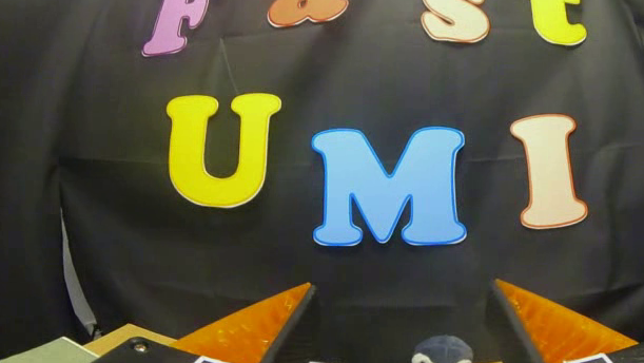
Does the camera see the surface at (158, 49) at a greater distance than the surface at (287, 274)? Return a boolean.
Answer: True
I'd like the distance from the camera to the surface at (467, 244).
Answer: 28.3 inches
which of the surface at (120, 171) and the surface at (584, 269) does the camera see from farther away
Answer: The surface at (120, 171)
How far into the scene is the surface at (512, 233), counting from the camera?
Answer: 27.2 inches
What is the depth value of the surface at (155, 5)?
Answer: 39.9 inches
